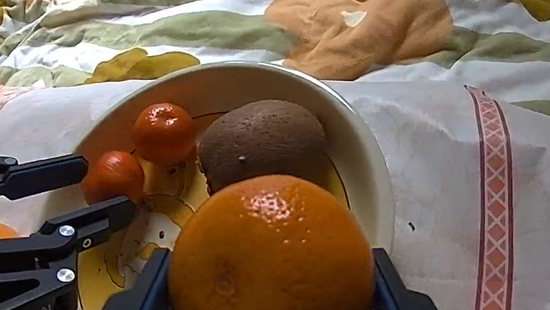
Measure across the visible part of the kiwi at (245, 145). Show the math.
True span ≈ 6.1 cm
Endpoints: (197, 152), (324, 134)
Apparent span = √((324 − 197)² + (152 − 134)²) = 128 px
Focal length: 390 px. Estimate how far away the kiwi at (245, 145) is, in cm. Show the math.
Depth = focal length × true span / apparent span = 390 × 6.1 / 128 = 18.6 cm
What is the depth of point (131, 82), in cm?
33.3
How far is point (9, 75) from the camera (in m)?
0.822
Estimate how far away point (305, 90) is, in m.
0.202
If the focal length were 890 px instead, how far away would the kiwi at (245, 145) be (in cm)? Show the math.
Depth = focal length × true span / apparent span = 890 × 6.1 / 128 = 42.4 cm
